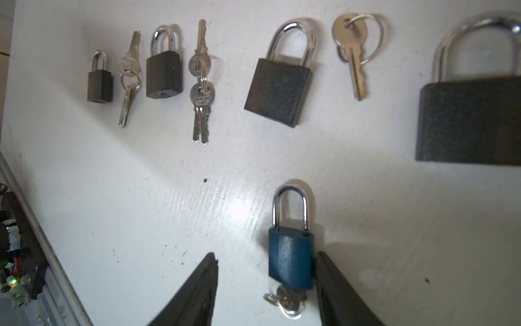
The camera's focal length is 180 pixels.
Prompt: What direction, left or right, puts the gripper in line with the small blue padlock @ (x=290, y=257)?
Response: right

